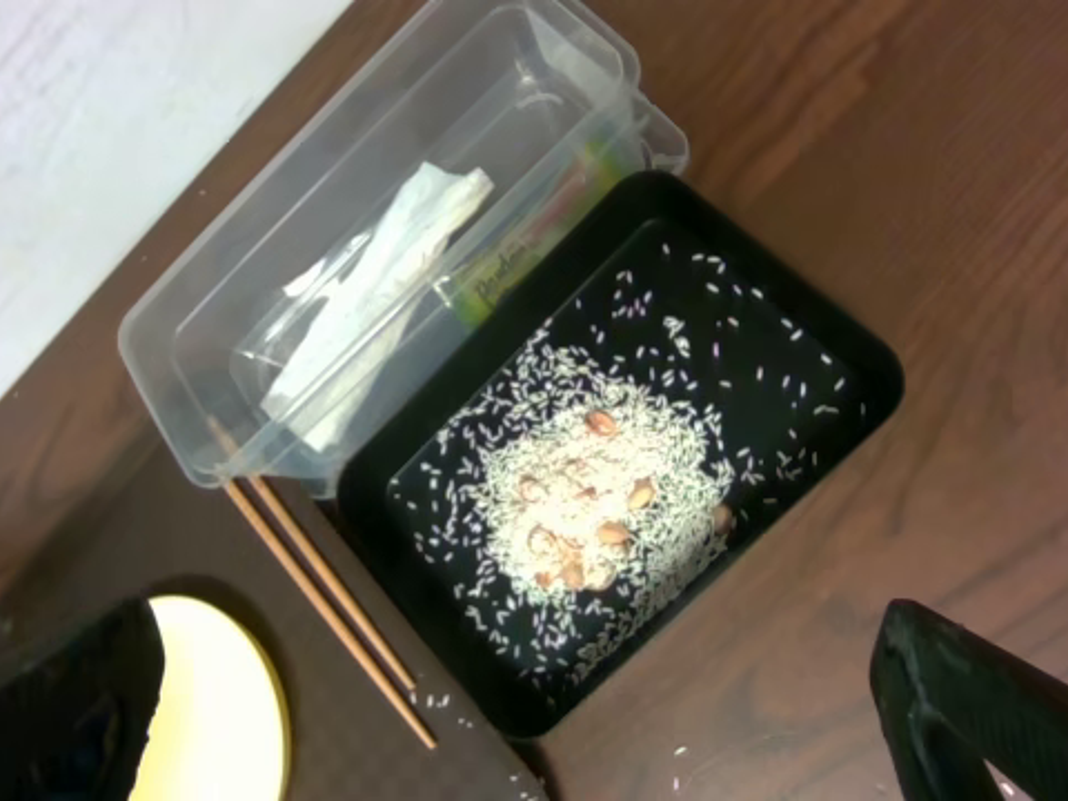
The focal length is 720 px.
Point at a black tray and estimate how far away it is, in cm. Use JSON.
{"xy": [797, 345], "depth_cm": 38.6}
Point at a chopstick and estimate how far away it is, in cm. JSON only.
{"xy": [368, 668], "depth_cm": 43.4}
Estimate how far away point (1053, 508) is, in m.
0.33
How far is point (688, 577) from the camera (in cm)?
38.2
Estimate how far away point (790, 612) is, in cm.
36.3
